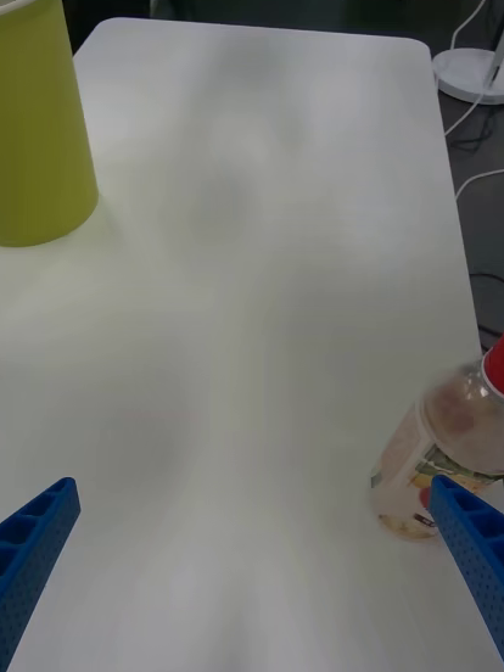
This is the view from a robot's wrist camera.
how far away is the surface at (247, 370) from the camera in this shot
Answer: 0.45 metres
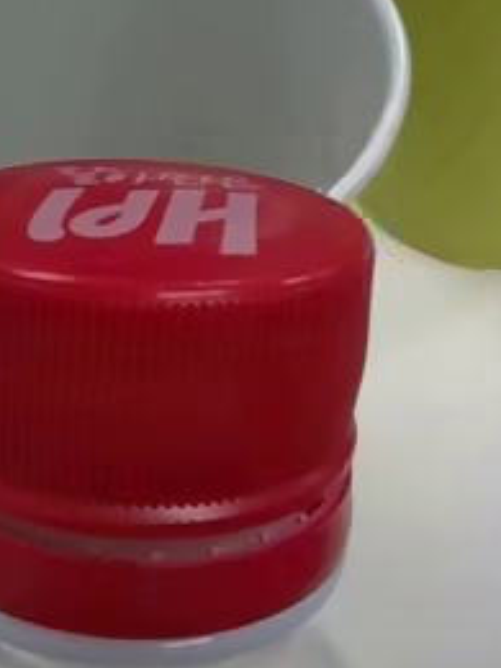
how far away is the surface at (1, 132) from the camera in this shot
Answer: 0.43 metres
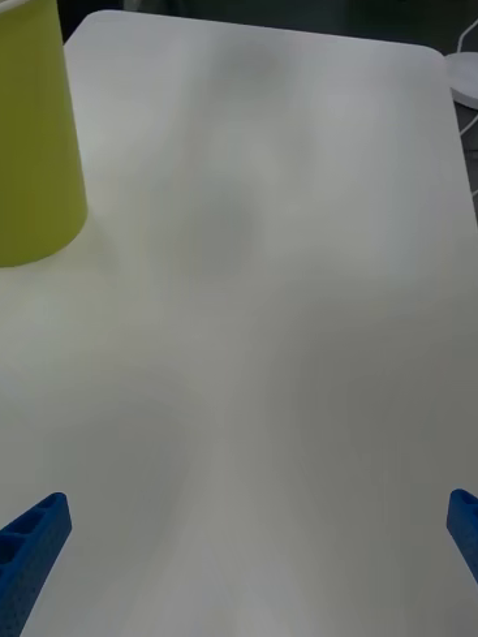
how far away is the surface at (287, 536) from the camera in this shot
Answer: 0.36 metres
